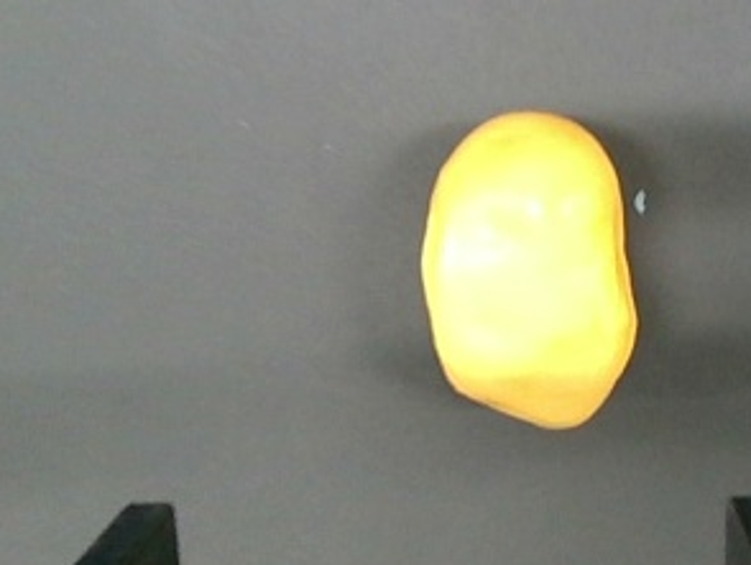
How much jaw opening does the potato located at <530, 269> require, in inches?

2.3 in.

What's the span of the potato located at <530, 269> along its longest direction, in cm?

9.0 cm.

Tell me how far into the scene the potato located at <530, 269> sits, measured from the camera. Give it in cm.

26.7 cm.

